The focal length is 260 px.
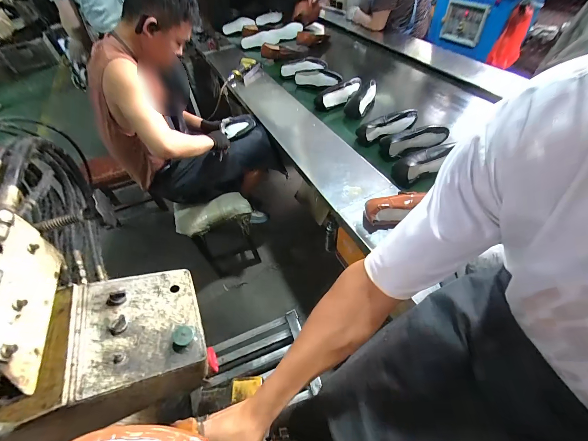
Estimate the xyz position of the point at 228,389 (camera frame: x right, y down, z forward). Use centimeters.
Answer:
(-21.5, 55.5, 86.0)

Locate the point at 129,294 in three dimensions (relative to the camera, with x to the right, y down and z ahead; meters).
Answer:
(-0.362, 0.163, 0.576)

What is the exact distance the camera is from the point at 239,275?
146.9 centimetres

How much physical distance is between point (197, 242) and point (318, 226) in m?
0.676

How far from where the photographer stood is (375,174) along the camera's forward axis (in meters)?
0.925

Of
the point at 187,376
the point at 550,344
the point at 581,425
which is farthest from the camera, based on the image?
the point at 187,376

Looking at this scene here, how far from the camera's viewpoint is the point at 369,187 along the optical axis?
2.892ft

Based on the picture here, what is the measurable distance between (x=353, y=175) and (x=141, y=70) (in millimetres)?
753

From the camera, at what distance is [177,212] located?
114.9cm

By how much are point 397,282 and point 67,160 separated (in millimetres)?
723

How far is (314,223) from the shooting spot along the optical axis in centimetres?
154.0

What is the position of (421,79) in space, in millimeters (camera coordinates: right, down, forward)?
(915, -1012, 1885)

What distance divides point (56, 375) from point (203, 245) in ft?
3.131

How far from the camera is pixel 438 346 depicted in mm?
457

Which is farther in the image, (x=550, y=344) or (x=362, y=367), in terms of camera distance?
(x=362, y=367)

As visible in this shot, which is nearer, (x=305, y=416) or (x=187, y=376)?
(x=305, y=416)

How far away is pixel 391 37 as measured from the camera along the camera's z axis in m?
1.773

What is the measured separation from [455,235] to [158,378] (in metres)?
0.556

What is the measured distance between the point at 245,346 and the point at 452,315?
79.3 centimetres

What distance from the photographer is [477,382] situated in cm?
41.5

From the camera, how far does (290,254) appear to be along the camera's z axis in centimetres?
154.5

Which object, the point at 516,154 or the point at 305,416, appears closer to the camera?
the point at 516,154

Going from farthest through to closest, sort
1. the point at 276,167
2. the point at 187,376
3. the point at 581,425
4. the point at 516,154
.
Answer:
1. the point at 276,167
2. the point at 187,376
3. the point at 581,425
4. the point at 516,154
